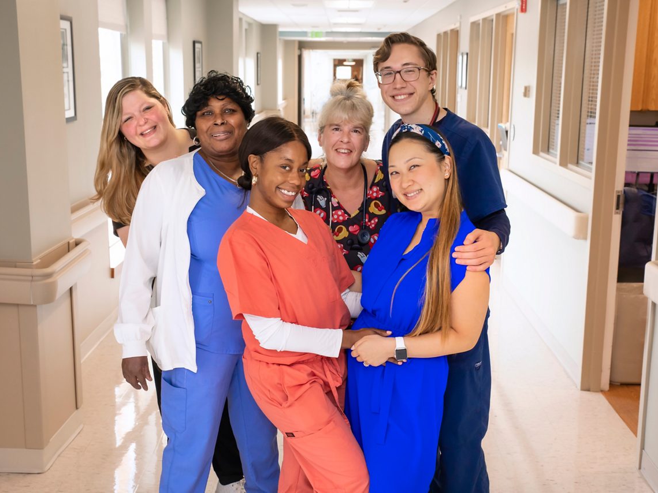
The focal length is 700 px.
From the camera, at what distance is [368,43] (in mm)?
24780

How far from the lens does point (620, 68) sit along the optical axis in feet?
12.0

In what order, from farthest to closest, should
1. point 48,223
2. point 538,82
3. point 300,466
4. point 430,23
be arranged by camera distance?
point 430,23, point 538,82, point 48,223, point 300,466

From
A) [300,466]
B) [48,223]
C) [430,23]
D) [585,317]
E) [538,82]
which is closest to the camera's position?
[300,466]

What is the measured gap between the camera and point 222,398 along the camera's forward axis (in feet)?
7.29

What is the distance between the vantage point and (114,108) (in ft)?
8.08

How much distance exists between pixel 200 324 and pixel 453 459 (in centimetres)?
92

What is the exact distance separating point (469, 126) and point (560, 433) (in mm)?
1899

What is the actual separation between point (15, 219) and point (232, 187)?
1188 millimetres

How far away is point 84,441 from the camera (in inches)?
130

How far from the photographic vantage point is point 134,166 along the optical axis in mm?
2544

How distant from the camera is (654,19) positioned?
428cm

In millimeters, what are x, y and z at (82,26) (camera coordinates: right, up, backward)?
(-1646, 1474, -4645)

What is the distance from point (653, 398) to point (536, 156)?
2.69 m

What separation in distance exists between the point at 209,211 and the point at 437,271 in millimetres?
734

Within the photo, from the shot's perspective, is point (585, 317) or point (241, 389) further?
point (585, 317)

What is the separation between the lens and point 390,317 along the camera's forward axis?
1983 mm

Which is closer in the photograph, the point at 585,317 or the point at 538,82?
the point at 585,317

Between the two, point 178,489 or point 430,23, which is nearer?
point 178,489

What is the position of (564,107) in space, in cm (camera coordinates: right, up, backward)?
(158, 94, -470)

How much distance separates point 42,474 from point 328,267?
6.01 feet

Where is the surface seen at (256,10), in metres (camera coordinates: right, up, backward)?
(-1.24, 4.03, -11.86)

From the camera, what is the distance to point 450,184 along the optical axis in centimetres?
194
